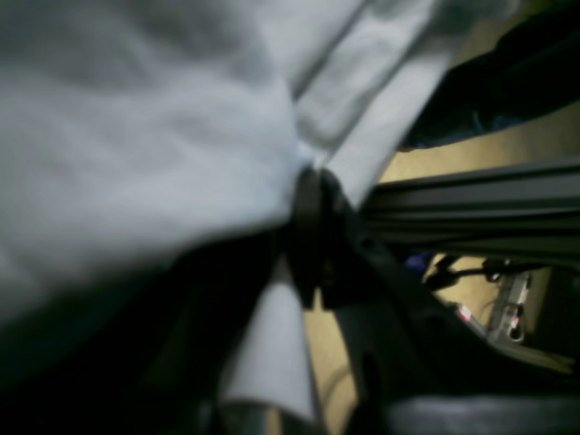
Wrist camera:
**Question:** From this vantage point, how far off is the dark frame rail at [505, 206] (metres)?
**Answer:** The dark frame rail at [505, 206] is at a depth of 0.256m.

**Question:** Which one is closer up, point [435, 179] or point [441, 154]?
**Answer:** Of point [435, 179] and point [441, 154], the shallower in depth is point [435, 179].

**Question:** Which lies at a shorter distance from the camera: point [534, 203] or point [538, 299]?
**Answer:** Of the two, point [534, 203] and point [538, 299], the one nearest the camera is point [534, 203].

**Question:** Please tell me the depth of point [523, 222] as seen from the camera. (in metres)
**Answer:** The distance from the camera to point [523, 222] is 0.242m.

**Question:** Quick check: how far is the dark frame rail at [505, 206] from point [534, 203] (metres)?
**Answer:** Measured point to point, the dark frame rail at [505, 206] and point [534, 203] are 0.021m apart.

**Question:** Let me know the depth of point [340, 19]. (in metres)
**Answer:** The camera's distance to point [340, 19] comes out to 0.184m.

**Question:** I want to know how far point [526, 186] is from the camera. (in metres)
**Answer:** Point [526, 186] has a depth from the camera of 0.251m.

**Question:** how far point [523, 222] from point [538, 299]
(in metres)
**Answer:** As the crow flies, point [523, 222] to point [538, 299] is 2.153m.

